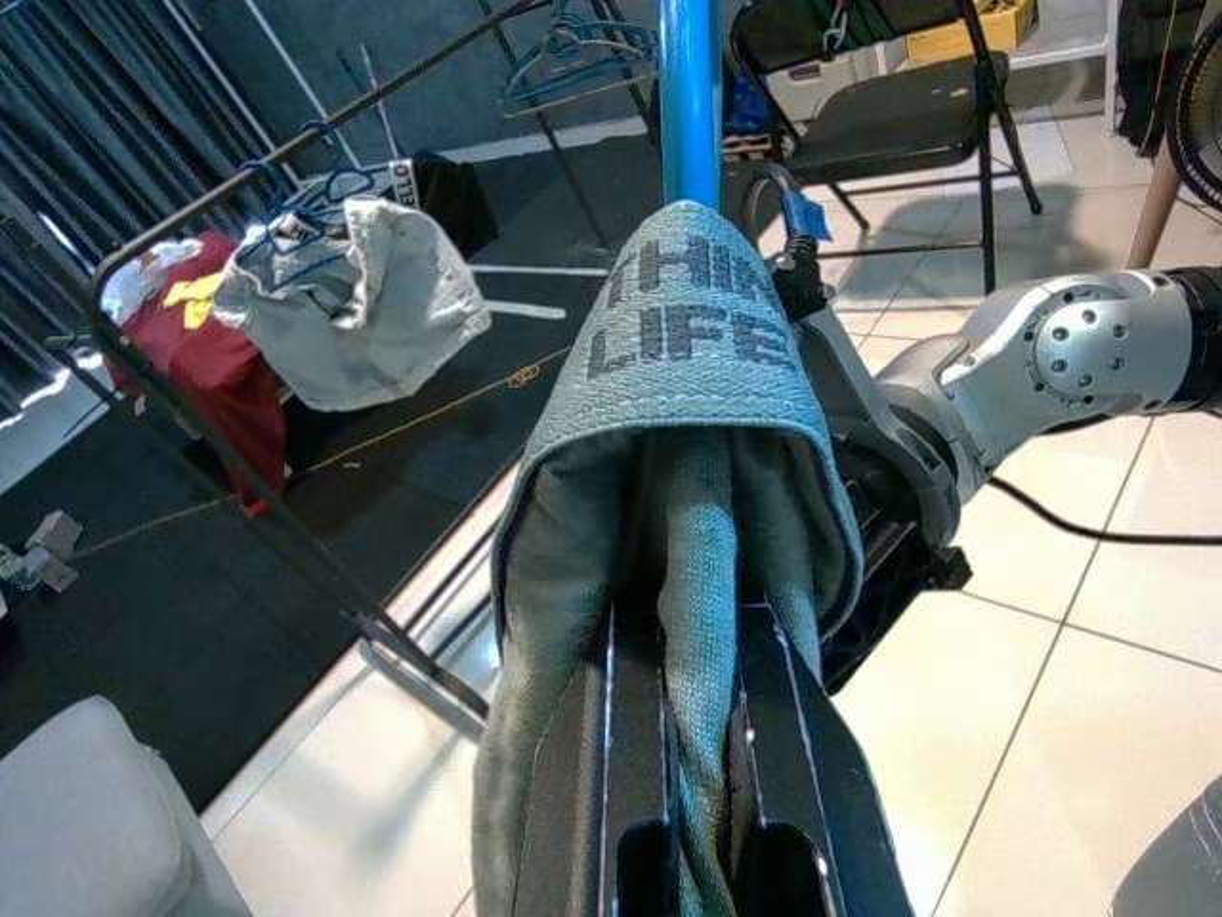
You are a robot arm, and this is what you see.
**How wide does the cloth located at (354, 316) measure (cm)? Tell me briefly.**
Width-wise, the cloth located at (354, 316) comes in at 24.4 cm.

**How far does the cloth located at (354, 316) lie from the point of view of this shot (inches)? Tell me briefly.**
The camera sees the cloth located at (354, 316) at a depth of 42.4 in.

